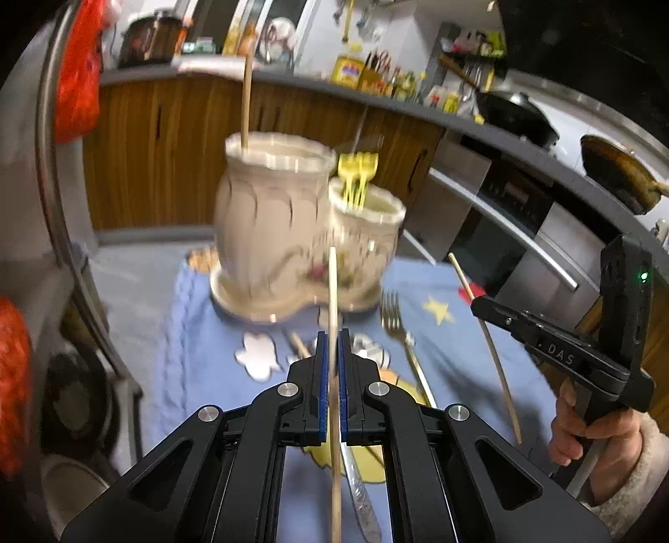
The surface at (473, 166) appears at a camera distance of 54.9 cm.
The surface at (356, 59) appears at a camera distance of 103.3 cm.
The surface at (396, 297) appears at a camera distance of 31.7 cm.
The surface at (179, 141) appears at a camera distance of 74.5 cm.
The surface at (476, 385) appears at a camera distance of 23.5 cm.
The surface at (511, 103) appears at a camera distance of 52.3 cm.
